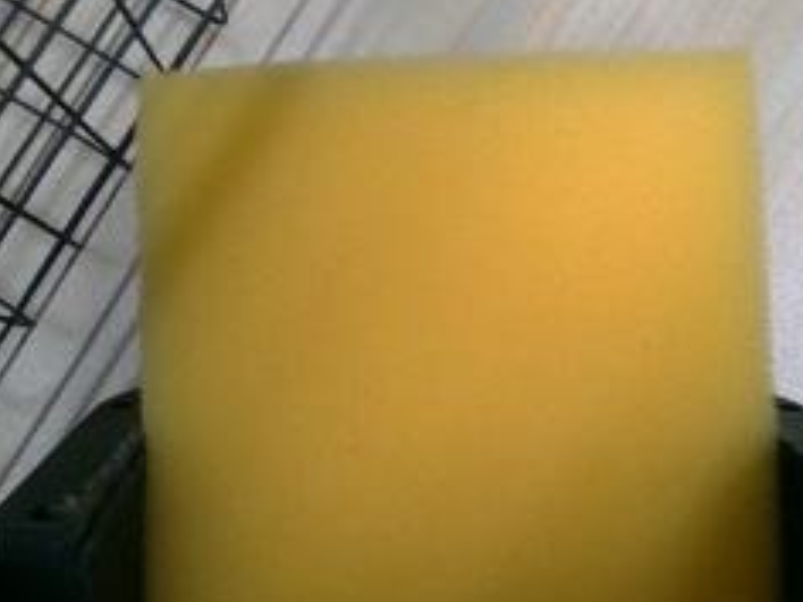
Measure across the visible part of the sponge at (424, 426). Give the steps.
Real size ~ 6.2 cm
Endpoints: (147, 435), (769, 417)
Apparent size = sqrt((769 - 147)**2 + (435 - 417)**2) = 622 px
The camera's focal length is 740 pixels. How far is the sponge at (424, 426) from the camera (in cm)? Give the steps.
Depth = focal length * real size / apparent size = 740 * 6.2 / 622 = 7.4 cm
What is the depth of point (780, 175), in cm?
10.9
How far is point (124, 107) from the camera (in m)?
0.112
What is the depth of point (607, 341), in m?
0.070
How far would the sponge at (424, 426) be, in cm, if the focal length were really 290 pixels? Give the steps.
Depth = focal length * real size / apparent size = 290 * 6.2 / 622 = 2.9 cm
